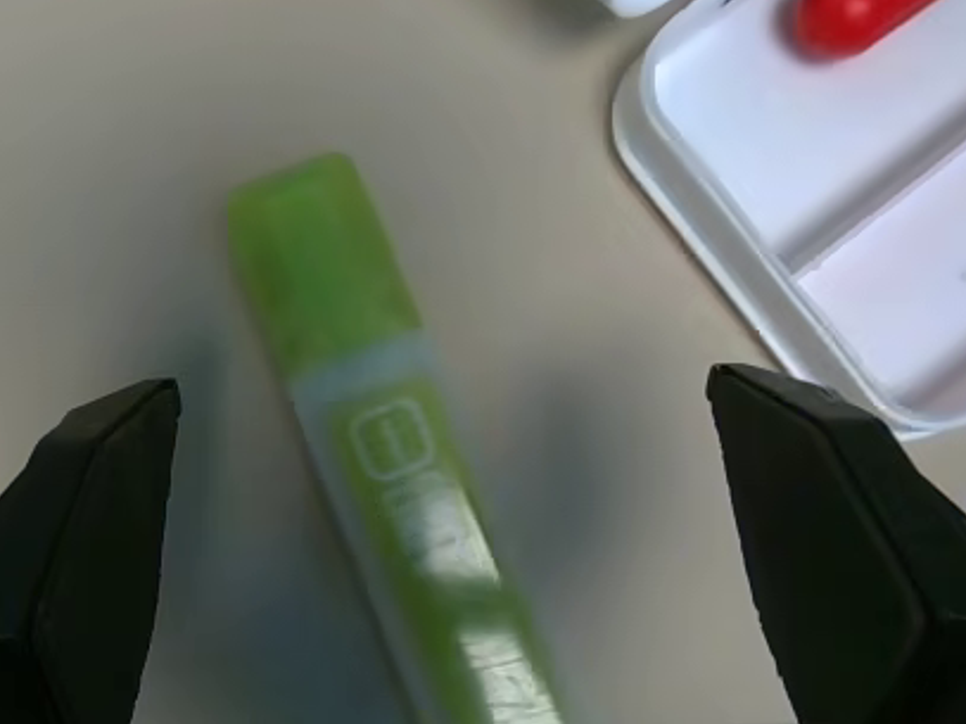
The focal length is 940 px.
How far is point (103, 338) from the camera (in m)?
0.166
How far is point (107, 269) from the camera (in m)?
0.168
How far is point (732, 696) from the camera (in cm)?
16.6
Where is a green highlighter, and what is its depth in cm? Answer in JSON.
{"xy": [314, 259], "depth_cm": 16.3}
